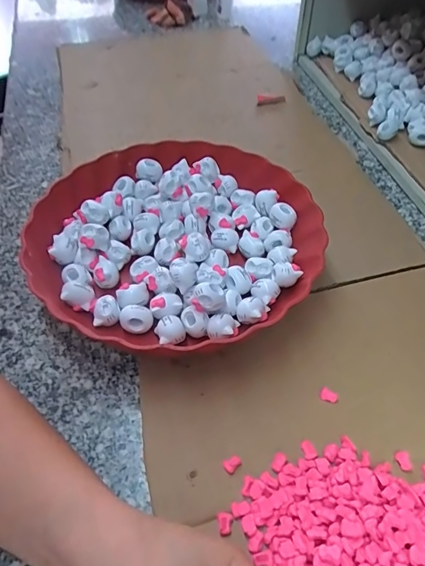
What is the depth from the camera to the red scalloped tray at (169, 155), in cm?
38.2
